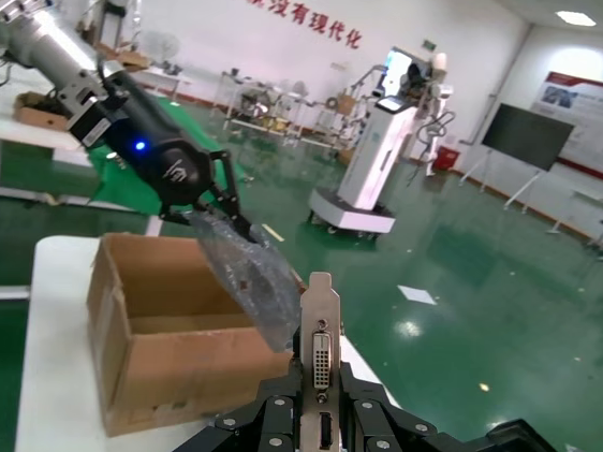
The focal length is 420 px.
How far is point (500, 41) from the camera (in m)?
7.36
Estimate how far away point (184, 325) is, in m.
0.77
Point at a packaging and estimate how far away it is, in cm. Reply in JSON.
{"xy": [179, 354], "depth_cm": 51.5}
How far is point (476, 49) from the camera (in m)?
7.25
